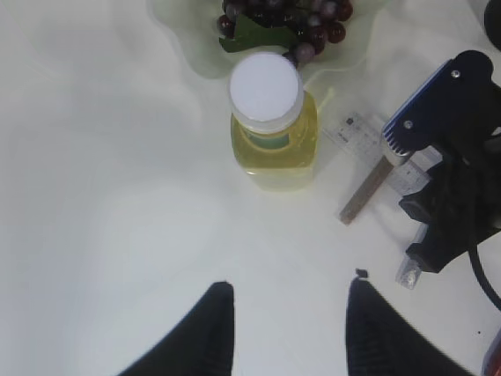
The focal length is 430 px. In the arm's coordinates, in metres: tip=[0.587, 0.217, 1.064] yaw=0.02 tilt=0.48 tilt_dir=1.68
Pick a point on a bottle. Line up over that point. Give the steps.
Bottle: at (275, 129)
Going straight down, the gripper lands at: (299, 265)
Offset right in the picture ~ -0.011 m
Offset up in the picture ~ 0.081 m
Picture right, in the arm's axes = (cos(yaw), sin(yaw)) = (cos(0.02), sin(0.02)) = (1.000, 0.020)
Picture up, in the arm's axes = (-sin(yaw), cos(yaw)) = (-0.020, 1.000)
Move = offset right * picture right + offset up * picture up = -0.011 * (1.000, 0.020) + 0.081 * (-0.020, 1.000) = (-0.013, 0.081) m
Target = tip + move = (0.587, 0.217) + (-0.013, 0.081) = (0.574, 0.298) m
Distance to move = sqrt((-0.013)**2 + 0.081**2) = 0.082 m
Lined up to begin with (within 0.02 m)? 0.082 >= 0.02, so no
